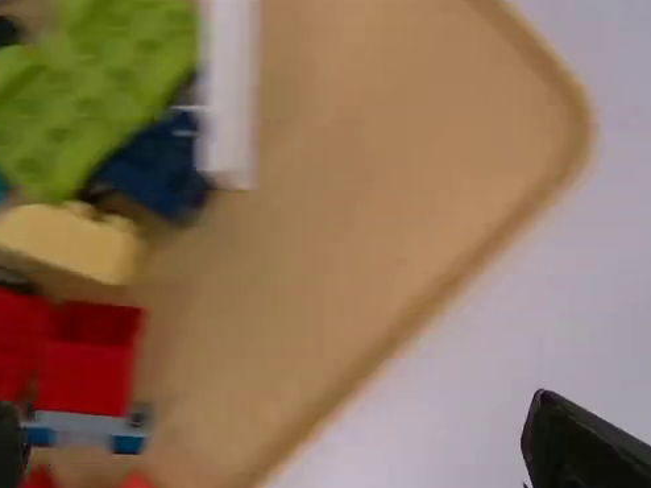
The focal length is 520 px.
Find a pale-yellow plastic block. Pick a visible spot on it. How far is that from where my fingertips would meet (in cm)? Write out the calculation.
Where the fingertips would meet: at (273, 424), depth ~ 9.5 cm
Pale-yellow plastic block: at (67, 238), depth ~ 18.0 cm
Ahead = object depth - fingertip depth = 18.0 - 9.5 = 8.5 cm
Right of the fingertips ~ -7.2 cm
Down from the fingertips ~ -3.4 cm
Total distance = sqrt(ahead**2 + right**2 + down**2) = sqrt(8.5**2 + (-7.2)**2 + (-3.4)**2) = 11.6 cm
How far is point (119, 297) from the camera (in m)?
0.212
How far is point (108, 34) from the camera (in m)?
0.195
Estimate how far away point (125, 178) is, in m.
0.184
